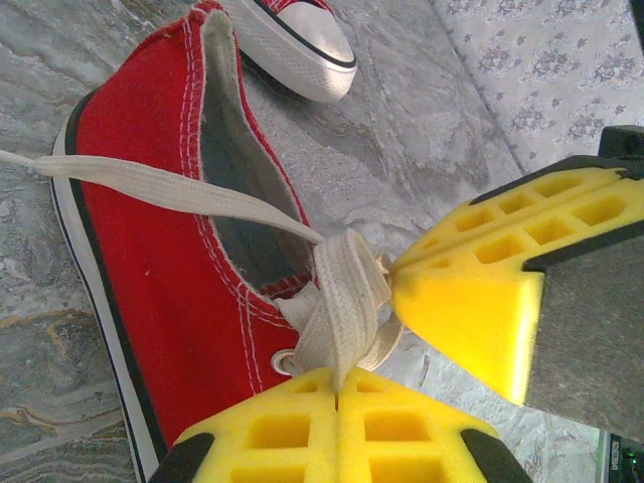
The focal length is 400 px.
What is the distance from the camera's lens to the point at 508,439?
28.0 cm

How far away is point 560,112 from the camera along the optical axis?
0.62 metres

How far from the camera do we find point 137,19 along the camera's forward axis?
194 mm

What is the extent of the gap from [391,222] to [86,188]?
208mm

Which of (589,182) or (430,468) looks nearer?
(430,468)

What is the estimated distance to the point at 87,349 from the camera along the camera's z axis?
12.5cm

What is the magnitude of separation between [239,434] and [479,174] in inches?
18.00

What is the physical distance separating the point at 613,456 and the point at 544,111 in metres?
0.50

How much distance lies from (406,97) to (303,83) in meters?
0.20

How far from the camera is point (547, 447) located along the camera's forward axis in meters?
0.32

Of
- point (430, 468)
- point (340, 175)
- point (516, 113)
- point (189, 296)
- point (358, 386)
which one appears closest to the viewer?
point (430, 468)

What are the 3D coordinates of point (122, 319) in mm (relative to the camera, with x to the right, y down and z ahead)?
(-58, 22, 111)

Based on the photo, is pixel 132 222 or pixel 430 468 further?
pixel 132 222

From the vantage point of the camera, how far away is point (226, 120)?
4.74 inches

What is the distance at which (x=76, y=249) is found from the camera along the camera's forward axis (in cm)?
12.2

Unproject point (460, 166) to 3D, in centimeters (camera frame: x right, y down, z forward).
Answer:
(14.6, -8.3, 43.1)

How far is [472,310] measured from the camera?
0.297 feet
